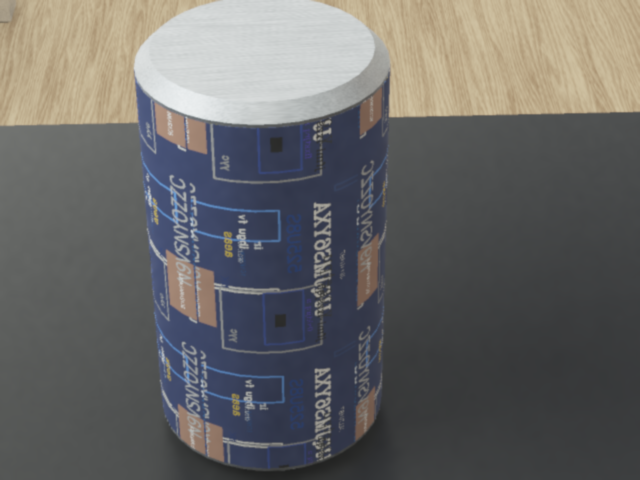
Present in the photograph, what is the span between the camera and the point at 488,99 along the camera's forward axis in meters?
1.85

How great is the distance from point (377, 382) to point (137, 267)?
0.12 meters

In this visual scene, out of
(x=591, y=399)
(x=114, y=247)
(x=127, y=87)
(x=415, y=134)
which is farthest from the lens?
(x=127, y=87)

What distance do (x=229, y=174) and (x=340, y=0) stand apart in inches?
68.98

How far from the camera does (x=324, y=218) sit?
375 millimetres

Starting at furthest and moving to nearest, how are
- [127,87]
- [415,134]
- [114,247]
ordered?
1. [127,87]
2. [415,134]
3. [114,247]

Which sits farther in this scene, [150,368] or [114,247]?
[114,247]

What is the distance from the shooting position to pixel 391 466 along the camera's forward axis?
0.43 meters

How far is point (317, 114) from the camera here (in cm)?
35.7

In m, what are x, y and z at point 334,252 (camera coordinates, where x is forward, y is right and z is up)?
(0.383, 0.004, -0.003)

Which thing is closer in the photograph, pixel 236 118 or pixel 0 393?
pixel 236 118

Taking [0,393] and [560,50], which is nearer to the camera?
[0,393]

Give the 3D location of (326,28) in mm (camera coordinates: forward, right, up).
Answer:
(387, 2, 55)

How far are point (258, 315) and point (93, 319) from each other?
11.2 cm

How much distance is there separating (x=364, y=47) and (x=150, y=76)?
2.17 inches

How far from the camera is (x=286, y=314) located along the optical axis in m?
0.39

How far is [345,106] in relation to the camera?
0.36m

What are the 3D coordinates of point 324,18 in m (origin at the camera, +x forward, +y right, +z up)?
(0.392, 0.001, 0.059)

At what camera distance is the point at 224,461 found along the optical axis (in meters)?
0.42

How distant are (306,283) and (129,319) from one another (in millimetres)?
117

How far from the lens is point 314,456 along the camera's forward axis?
1.379ft

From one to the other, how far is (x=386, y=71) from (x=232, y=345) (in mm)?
84

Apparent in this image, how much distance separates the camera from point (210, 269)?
1.256 feet
